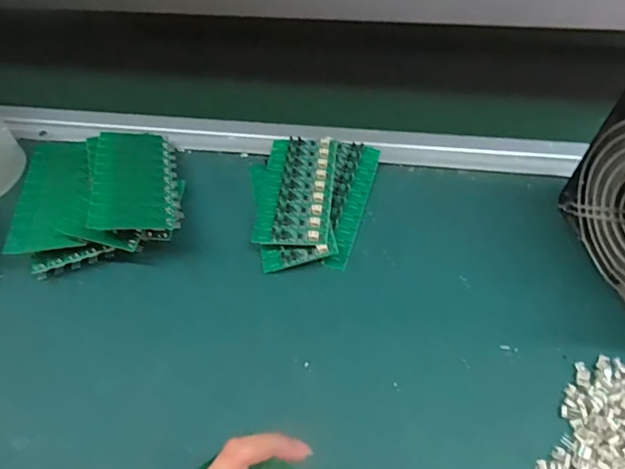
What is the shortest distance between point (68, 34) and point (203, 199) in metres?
0.388

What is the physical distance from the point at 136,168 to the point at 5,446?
0.933 feet

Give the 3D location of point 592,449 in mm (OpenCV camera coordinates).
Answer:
(176, 136, 289)

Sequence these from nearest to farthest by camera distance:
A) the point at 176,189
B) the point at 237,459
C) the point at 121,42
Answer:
1. the point at 237,459
2. the point at 176,189
3. the point at 121,42

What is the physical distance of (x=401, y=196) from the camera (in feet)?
1.398

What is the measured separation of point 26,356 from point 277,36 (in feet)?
2.353

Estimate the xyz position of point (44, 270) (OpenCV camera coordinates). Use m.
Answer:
(-0.220, 0.030, 0.377)

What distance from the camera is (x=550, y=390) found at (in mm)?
318

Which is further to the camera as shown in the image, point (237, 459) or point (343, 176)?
point (343, 176)

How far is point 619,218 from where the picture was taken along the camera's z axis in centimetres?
34.0

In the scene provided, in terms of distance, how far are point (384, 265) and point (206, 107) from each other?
682 millimetres

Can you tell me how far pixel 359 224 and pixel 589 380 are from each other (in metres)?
0.207

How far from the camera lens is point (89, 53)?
0.681m

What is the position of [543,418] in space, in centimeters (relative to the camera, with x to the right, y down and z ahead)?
(15.5, 12.3, 30.8)

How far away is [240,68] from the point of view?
90.9 centimetres

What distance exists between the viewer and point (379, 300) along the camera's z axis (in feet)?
1.191

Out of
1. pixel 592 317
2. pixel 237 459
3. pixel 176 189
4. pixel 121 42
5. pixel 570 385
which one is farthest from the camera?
pixel 121 42

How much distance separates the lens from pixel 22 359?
1.334 feet

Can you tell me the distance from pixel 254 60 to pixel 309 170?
1.887 feet

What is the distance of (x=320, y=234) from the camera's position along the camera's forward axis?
37.5 cm

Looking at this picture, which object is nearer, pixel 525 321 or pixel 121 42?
pixel 525 321

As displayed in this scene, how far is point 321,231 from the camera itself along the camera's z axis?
37.7 centimetres

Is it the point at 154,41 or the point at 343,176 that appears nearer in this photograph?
the point at 343,176
